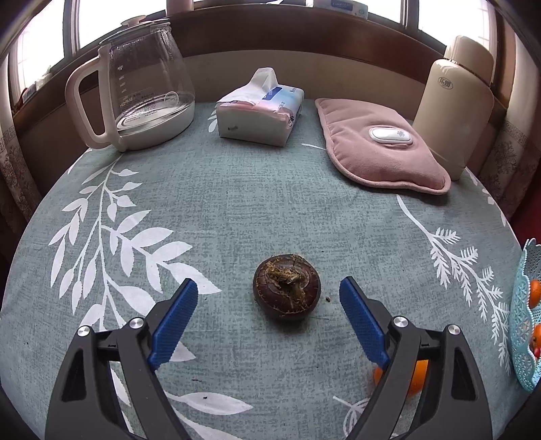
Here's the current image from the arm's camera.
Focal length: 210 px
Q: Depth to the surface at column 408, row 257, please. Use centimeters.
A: Close to 14.7 cm.
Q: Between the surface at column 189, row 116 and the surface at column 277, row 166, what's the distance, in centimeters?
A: roughly 18.6 cm
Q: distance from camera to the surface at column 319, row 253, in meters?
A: 0.150 m or so.
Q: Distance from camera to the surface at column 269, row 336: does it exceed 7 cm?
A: Yes
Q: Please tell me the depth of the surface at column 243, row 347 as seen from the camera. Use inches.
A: Looks like 4.3 in.
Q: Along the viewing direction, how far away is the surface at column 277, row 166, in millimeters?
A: About 209 mm from the camera.
